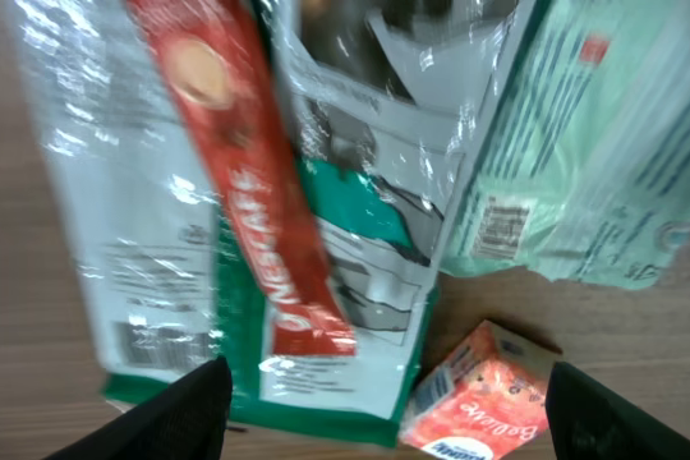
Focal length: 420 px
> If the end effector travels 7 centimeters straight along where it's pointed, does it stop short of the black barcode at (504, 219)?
No
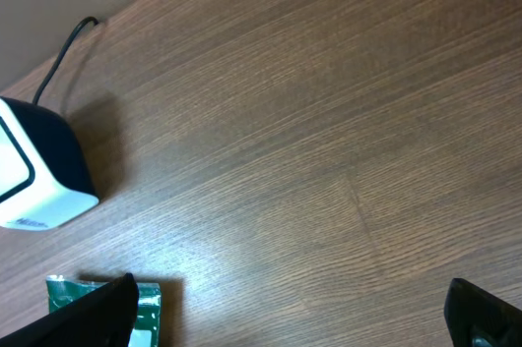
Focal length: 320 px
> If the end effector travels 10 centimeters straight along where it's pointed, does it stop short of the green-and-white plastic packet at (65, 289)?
Yes
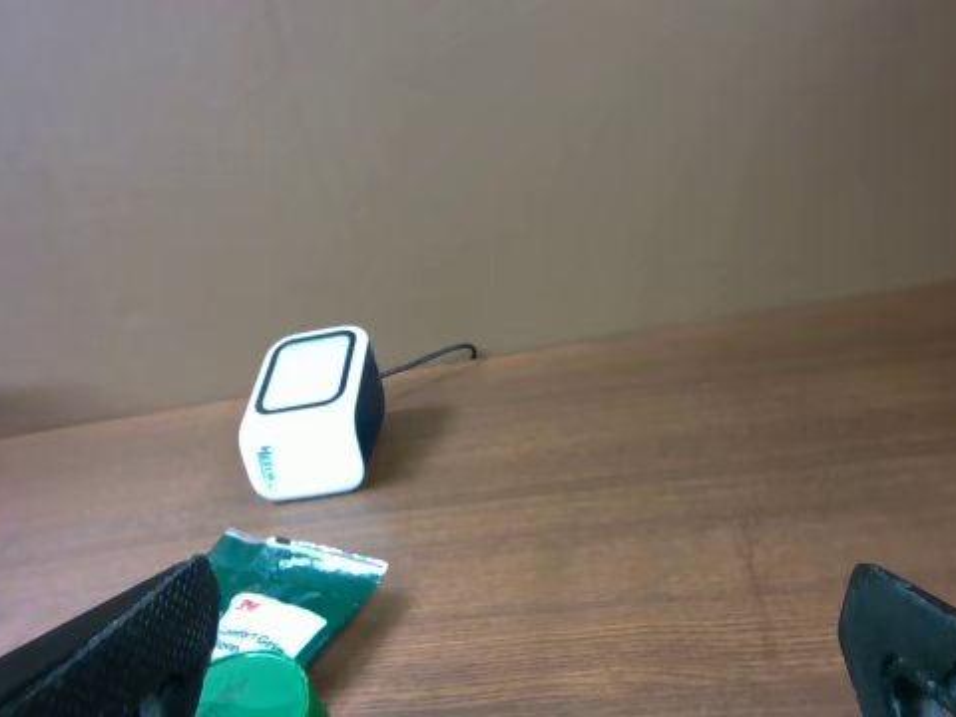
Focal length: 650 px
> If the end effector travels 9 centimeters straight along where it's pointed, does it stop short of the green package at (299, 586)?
Yes
